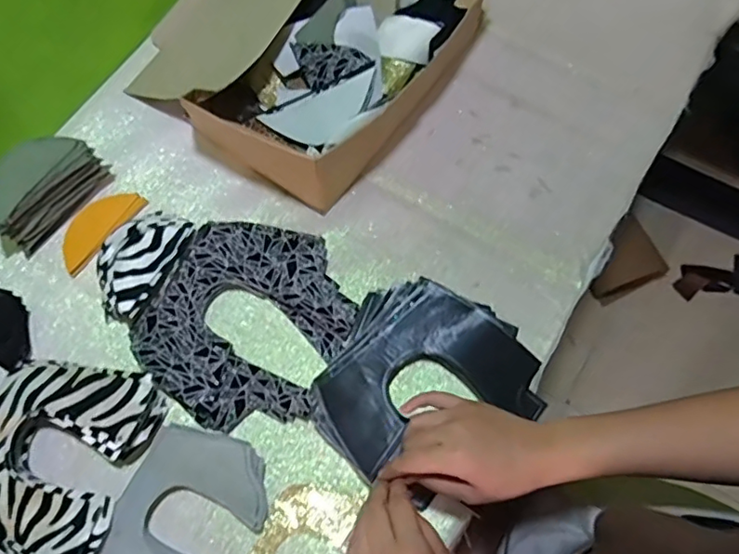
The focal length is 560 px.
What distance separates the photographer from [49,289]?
57.4cm

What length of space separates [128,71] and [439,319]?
18.72 inches

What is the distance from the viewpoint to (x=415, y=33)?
62.4 centimetres

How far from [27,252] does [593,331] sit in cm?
115.9

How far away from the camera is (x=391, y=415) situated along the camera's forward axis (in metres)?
0.514

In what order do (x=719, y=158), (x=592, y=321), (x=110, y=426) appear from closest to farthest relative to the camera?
1. (x=110, y=426)
2. (x=719, y=158)
3. (x=592, y=321)

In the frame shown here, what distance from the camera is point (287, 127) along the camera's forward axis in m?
0.604

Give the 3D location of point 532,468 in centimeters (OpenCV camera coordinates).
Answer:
(11.8, 13.9, 41.5)

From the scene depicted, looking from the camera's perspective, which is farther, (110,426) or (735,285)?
(735,285)

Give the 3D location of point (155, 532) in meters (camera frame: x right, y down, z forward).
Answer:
(-0.191, 0.228, 0.491)

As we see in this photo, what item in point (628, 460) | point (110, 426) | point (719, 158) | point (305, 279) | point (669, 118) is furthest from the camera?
point (719, 158)

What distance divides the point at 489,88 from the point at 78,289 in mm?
526

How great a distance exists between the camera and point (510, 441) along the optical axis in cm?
42.7

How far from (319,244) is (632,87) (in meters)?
0.432

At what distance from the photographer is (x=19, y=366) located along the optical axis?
50.4cm

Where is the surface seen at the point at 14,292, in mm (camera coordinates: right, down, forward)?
(-372, 16, 570)

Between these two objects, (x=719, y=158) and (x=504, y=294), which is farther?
(x=719, y=158)

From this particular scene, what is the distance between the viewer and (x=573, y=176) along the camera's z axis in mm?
639

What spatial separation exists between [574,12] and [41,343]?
751 mm

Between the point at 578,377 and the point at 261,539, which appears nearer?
the point at 261,539

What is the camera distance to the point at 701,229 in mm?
1395

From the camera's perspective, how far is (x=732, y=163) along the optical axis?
1.160 meters

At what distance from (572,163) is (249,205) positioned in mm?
368
